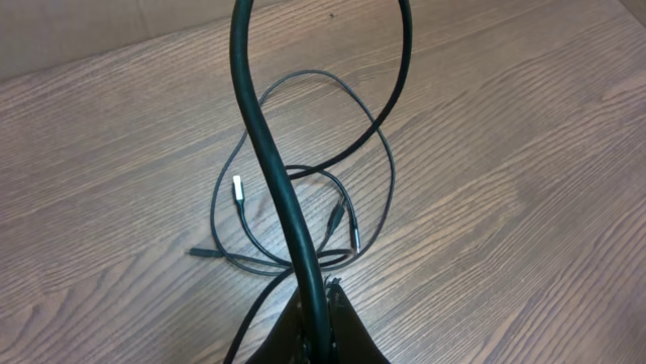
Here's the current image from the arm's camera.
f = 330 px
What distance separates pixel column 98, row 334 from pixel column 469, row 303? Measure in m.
0.405 metres

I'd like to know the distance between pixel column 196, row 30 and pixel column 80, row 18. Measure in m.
0.132 metres

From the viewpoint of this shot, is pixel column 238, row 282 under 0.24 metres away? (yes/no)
no

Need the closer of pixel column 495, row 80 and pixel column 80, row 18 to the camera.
pixel column 80, row 18

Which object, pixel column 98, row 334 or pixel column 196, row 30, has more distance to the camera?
pixel column 196, row 30

